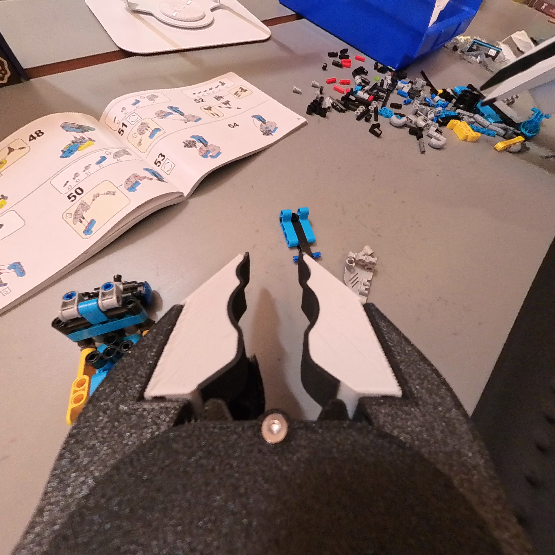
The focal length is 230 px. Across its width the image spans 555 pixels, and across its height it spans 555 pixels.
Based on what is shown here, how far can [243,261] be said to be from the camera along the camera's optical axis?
0.123m

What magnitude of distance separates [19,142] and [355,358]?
29.0 cm

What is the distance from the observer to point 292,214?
0.206 meters

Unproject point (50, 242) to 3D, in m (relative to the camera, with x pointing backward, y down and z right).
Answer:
(-0.165, -0.025, -0.161)

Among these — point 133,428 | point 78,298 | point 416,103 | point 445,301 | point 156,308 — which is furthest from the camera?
point 416,103

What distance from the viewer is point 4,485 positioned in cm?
11.6

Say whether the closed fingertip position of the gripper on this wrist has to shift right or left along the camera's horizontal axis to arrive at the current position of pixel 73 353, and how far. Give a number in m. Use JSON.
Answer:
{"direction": "left", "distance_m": 0.126}

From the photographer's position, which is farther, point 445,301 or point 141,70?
point 141,70

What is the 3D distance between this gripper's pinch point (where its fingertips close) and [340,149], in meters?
0.193

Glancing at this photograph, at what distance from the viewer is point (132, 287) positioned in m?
0.154

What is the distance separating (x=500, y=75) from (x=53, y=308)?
0.535 meters

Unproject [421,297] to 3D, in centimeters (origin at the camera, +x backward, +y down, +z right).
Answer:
(-19.9, 1.7, 12.3)

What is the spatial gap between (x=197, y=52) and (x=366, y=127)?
250mm

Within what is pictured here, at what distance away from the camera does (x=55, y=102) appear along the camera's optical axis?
234mm

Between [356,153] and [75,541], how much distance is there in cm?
32.4

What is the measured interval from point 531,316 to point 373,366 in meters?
0.222

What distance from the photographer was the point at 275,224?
21.0 cm

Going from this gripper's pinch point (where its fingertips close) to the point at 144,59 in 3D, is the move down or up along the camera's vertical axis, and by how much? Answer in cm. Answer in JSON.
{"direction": "up", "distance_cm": 25.6}

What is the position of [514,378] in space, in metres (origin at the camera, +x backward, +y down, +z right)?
(-0.165, 0.072, 0.169)

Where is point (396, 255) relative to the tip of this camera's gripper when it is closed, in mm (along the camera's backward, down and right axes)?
(-62, -6, 110)

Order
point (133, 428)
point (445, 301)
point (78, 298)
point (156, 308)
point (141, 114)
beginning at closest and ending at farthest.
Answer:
point (133, 428) → point (78, 298) → point (156, 308) → point (445, 301) → point (141, 114)

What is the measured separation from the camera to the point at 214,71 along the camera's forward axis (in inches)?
11.84

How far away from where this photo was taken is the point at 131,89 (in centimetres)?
26.1

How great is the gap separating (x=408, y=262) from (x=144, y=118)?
0.281 m

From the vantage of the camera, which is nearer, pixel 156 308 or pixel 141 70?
pixel 156 308

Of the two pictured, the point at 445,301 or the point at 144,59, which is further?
the point at 144,59

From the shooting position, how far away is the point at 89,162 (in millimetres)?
185
